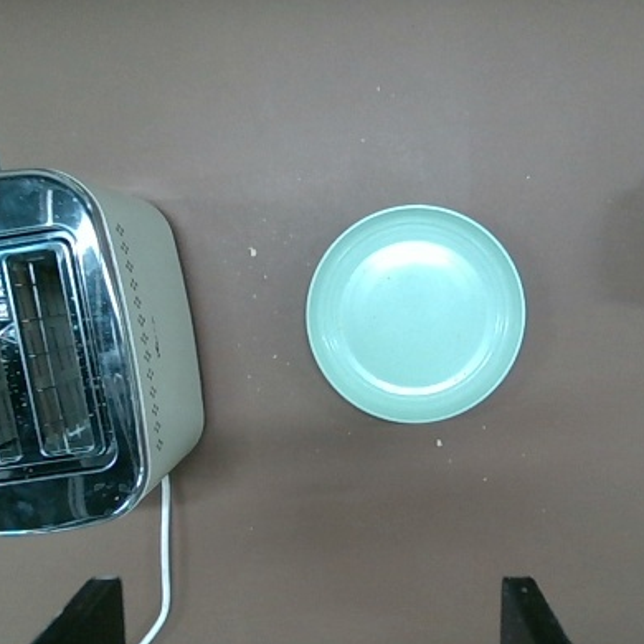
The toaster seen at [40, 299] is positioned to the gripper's left.
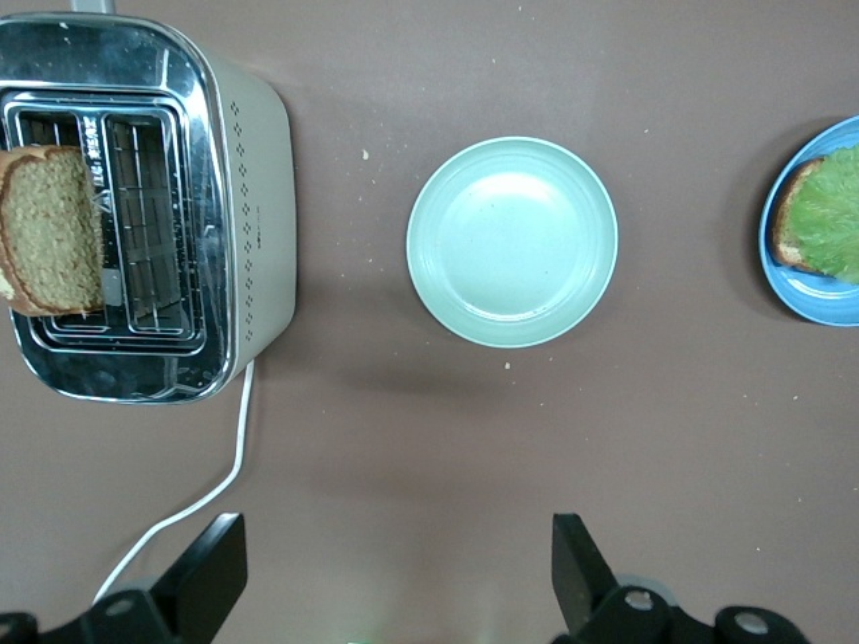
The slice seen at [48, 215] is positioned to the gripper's left.
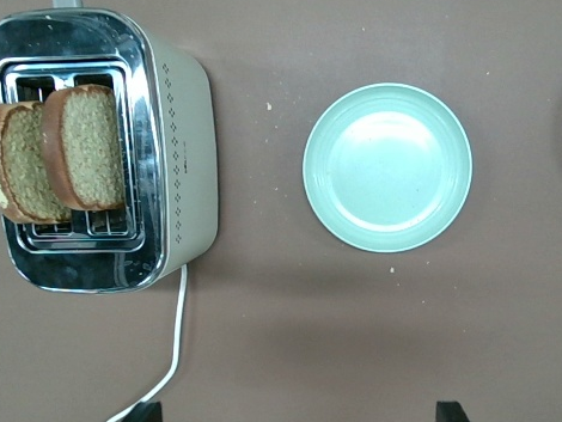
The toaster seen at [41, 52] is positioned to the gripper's left.
